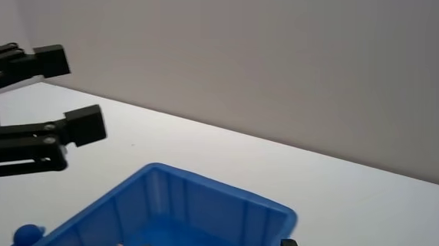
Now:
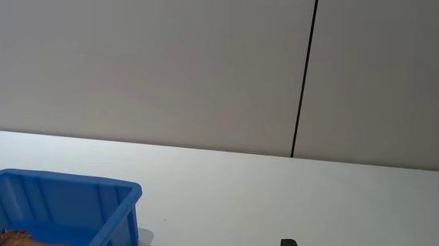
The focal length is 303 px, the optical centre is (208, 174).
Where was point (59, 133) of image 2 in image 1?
[193, 118]
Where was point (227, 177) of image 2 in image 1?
[380, 205]
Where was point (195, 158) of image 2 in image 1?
[339, 172]
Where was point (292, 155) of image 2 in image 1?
out of view
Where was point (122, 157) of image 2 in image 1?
[256, 156]
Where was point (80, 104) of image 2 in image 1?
[221, 92]
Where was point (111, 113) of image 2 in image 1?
[251, 105]
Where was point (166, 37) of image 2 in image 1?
[337, 28]
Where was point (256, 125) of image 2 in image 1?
[429, 146]
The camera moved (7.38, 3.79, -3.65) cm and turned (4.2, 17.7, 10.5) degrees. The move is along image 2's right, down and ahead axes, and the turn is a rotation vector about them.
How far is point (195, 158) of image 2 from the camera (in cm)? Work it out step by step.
Match in image 1: (339, 172)
Lens distortion: small
Without the rotation = (339, 172) rotated by (-4.2, -17.7, -10.5) degrees = (238, 180)
Parallax in x = 238 - 195 = 43 px
Pixels from centre = 238 - 208 = 30 px
Depth = (focal length * move right - pixels from centre * move ahead) / parallax = (303 * 7.38 - 30 * (-3.65)) / 43 = (2236.14 - (-109.5)) / 43 = 2345.64 / 43 = 54.5 cm
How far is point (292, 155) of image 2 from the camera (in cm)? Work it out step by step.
Match in image 1: out of view, so can't triangulate
Estimated depth ≈ 55.4 cm
